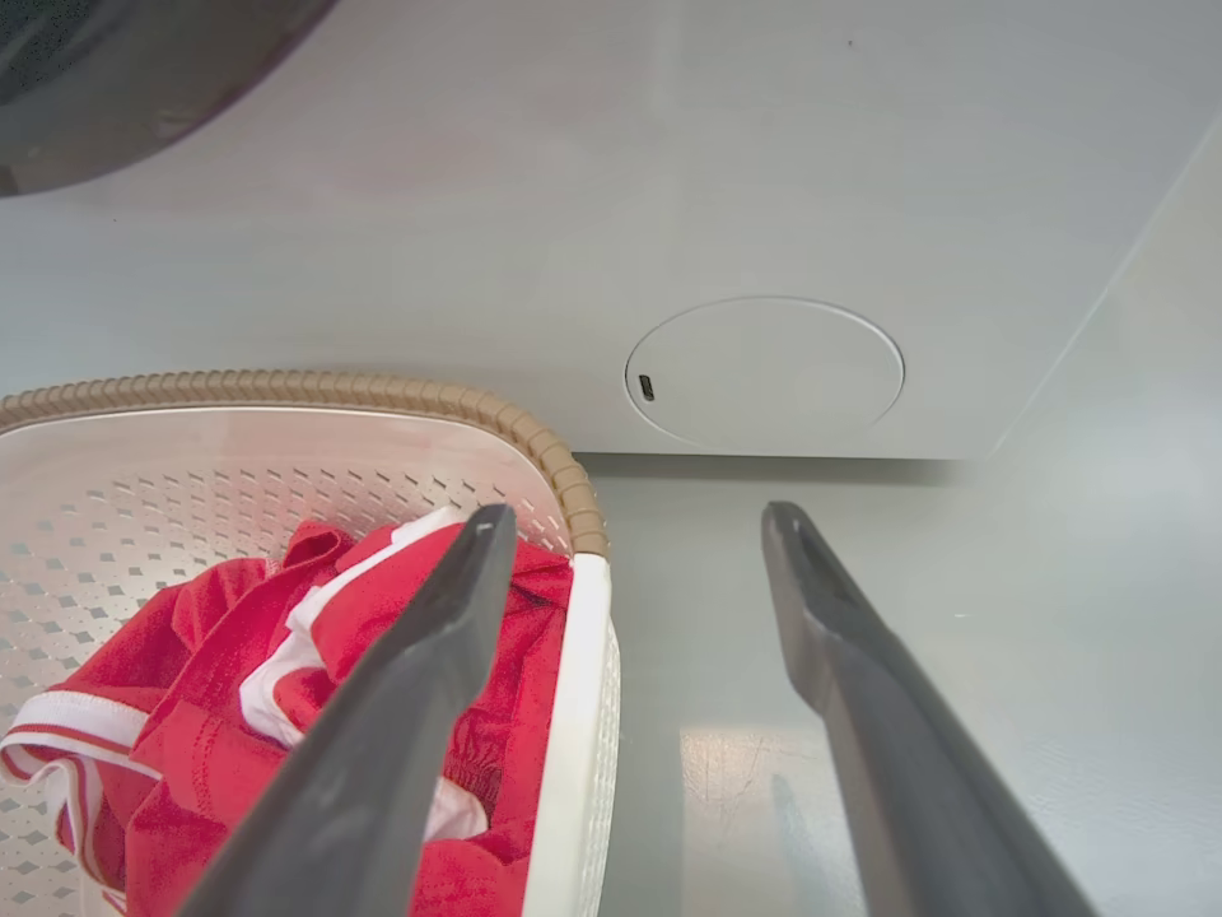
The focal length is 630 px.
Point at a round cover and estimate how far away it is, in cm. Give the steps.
Location: (763, 373)
Edges: (624, 368), (904, 381)
Apparent size = sqrt((904 - 624)**2 + (381 - 368)**2) = 280 px
Real size ~ 12.6 cm
Depth = focal length * real size / apparent size = 630 * 12.6 / 280 = 28.4 cm
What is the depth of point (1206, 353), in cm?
34.1
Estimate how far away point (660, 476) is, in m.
0.368
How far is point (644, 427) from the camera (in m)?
0.324
